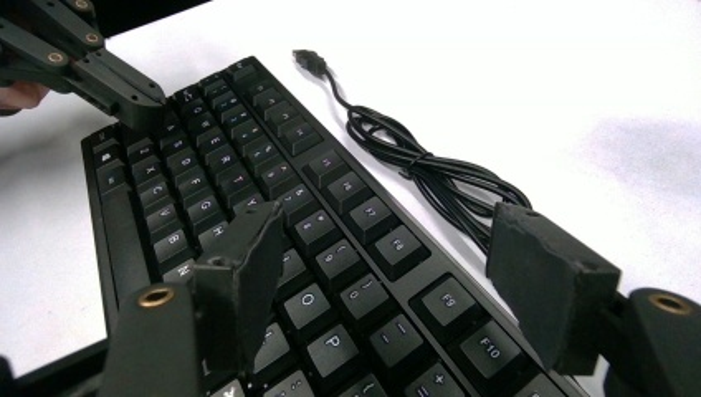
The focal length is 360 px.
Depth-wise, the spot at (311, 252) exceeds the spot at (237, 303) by 7.9 centimeters.
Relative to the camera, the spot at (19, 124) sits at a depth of 28.3 centimeters.
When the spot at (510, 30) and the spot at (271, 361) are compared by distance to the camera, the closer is the spot at (271, 361).
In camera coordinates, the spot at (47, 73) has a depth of 16.7 centimeters.
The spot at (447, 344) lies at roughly 11.7 centimeters from the camera.
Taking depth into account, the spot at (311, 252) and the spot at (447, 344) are 6.1 centimeters apart.
